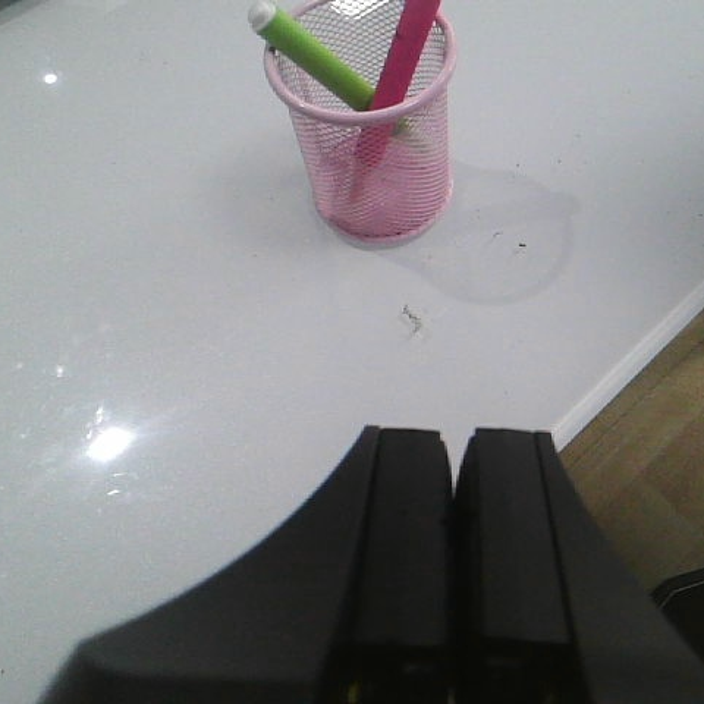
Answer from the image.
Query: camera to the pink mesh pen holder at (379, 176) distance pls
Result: ~0.354 meters.
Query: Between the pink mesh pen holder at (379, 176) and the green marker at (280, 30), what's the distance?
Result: ~0.078 meters.
